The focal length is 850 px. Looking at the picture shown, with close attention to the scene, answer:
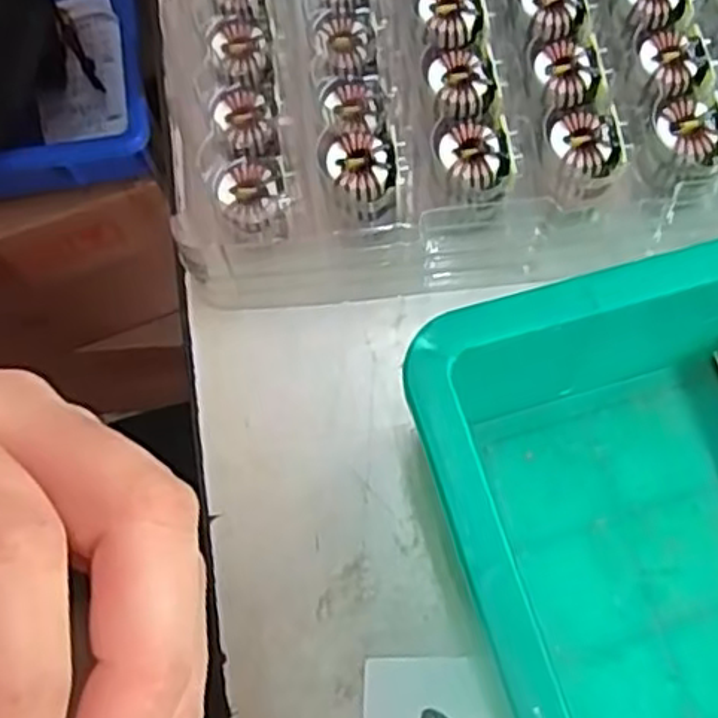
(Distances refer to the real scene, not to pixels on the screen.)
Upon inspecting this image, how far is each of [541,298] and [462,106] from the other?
0.101 metres

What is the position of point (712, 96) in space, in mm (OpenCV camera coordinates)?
(133, -99, 299)

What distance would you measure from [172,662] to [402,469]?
0.178 m

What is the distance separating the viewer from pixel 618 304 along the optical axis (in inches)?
9.51

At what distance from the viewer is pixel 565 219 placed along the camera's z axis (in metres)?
0.301

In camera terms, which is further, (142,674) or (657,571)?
(657,571)

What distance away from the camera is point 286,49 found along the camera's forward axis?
1.090ft

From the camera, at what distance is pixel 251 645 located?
29.5cm

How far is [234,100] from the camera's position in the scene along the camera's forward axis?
1.066ft

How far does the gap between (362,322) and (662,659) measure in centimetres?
15.9

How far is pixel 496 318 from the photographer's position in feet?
0.794

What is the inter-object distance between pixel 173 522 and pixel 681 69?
0.260 metres

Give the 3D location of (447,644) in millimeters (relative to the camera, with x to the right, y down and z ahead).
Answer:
(31, 95, 289)

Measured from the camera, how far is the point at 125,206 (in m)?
0.674

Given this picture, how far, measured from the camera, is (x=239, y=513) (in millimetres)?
310

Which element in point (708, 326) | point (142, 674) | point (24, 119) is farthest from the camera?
point (24, 119)

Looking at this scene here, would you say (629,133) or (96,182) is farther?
(96,182)

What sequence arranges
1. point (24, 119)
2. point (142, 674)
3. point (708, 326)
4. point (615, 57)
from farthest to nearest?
point (24, 119)
point (615, 57)
point (708, 326)
point (142, 674)

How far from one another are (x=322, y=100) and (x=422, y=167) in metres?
0.055

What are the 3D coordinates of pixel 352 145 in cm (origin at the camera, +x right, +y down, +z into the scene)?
(-0.2, -7.7, 30.2)

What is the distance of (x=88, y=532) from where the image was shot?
0.467ft

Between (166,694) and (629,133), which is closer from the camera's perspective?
(166,694)

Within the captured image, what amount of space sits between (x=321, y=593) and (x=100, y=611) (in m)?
0.168
